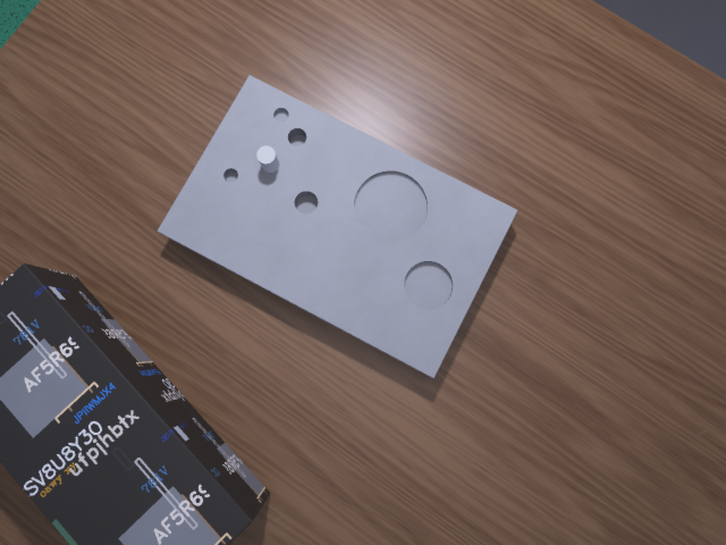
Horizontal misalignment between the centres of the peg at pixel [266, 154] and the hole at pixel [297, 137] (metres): 0.027 m
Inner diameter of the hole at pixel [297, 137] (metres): 0.014 m
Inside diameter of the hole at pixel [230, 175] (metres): 0.010 m
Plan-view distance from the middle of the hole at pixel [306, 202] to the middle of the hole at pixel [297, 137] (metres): 0.049 m
